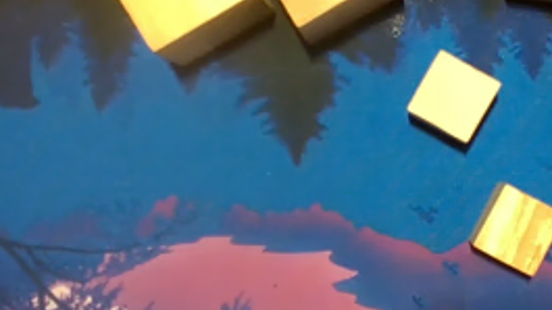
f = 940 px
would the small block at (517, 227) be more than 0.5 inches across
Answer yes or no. yes
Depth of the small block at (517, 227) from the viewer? 39.7 centimetres from the camera.
